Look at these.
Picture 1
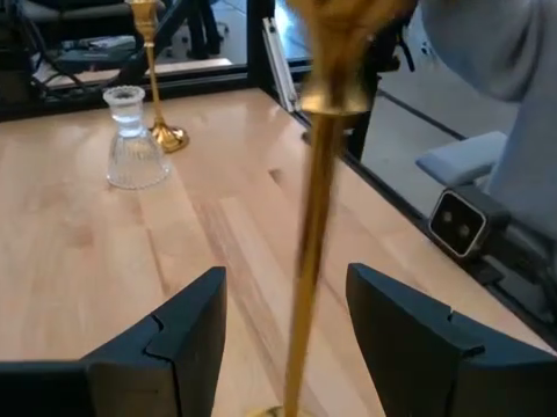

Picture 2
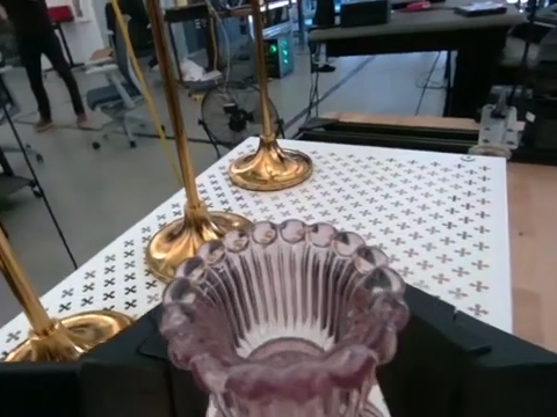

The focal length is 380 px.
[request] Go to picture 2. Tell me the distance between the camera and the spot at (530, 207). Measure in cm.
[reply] 47
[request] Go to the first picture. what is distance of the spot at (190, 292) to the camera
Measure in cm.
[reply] 8
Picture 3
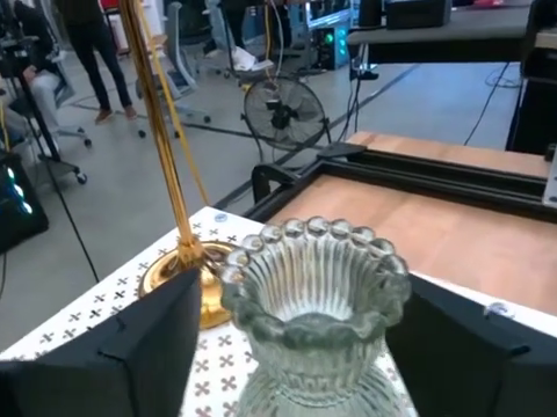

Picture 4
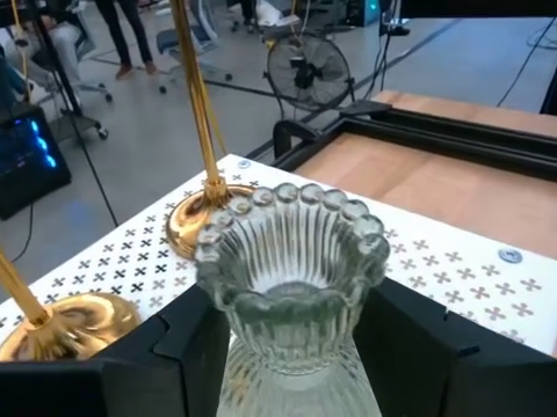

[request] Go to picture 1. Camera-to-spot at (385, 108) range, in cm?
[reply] 288
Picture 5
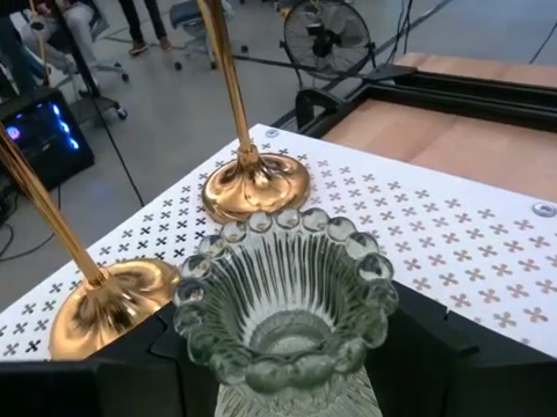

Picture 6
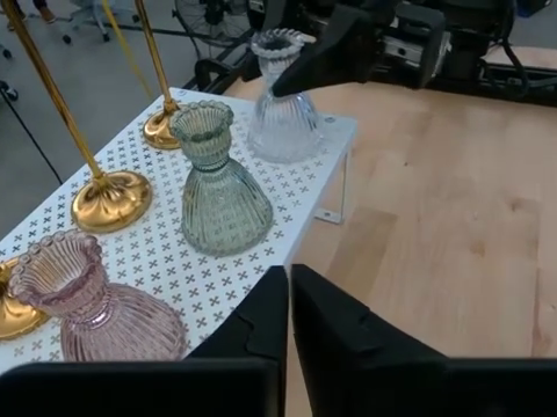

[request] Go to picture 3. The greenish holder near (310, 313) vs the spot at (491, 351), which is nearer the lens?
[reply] spot at (491, 351)
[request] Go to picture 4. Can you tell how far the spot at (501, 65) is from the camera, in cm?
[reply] 295
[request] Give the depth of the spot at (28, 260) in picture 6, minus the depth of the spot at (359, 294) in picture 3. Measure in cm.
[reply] 6
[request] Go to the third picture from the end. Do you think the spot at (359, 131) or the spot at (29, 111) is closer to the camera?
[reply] spot at (359, 131)
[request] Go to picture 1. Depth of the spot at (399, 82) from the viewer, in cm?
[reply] 312
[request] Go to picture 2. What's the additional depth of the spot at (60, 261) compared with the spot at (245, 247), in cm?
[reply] 177
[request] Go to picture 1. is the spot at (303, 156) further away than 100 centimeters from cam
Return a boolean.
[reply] false
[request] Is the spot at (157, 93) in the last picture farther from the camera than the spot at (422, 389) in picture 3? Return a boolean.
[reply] true
